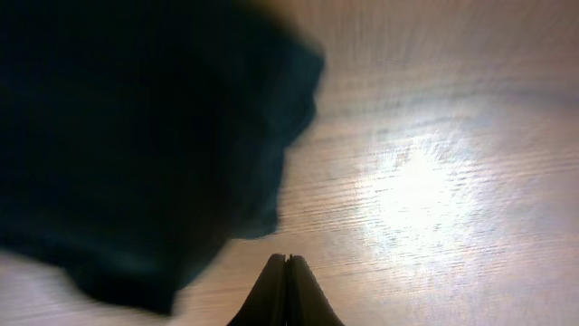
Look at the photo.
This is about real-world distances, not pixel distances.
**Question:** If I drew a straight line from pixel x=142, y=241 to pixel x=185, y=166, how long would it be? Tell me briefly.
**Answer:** ~1.7 inches

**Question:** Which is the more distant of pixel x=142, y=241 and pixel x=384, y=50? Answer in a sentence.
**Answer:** Pixel x=142, y=241 is more distant.

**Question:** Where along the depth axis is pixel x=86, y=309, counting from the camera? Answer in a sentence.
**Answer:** It's about 5.9 inches away.

